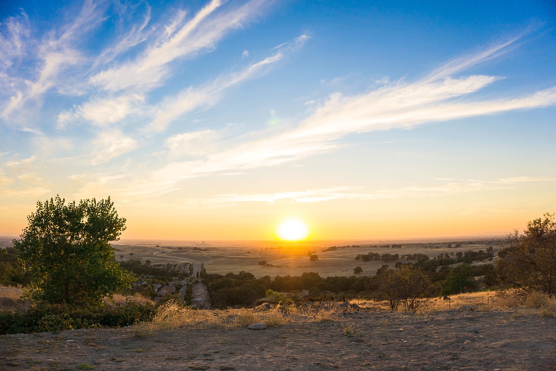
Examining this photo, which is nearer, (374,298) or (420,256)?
(374,298)

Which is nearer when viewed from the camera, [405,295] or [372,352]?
[372,352]

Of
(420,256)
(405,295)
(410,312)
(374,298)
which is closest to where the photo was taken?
(410,312)

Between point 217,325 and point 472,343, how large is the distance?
8.36 meters

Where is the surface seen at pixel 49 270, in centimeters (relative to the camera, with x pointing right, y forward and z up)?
(-1151, 1611, -427)

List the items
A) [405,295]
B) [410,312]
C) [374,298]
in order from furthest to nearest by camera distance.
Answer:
[374,298]
[405,295]
[410,312]

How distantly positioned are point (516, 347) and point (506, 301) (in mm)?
10124

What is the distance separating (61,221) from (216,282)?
27983mm

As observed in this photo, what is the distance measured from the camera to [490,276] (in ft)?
109

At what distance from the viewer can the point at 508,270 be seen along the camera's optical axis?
1691 centimetres

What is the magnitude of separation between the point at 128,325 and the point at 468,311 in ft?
46.2

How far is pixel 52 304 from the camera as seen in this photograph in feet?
48.3

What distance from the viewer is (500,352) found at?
7.27 metres

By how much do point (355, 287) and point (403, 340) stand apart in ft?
107

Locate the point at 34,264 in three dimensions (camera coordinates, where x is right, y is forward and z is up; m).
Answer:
(-12.27, 16.09, -3.98)

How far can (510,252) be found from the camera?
1809cm

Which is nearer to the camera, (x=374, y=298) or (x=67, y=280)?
(x=67, y=280)

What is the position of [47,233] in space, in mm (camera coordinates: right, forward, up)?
(-11950, 16594, -2482)

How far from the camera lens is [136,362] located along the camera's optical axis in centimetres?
752

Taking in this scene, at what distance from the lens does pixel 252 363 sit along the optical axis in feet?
24.4

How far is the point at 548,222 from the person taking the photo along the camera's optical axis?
17031mm

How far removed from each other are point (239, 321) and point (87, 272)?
8631 millimetres

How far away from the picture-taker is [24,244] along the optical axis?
15.8 m
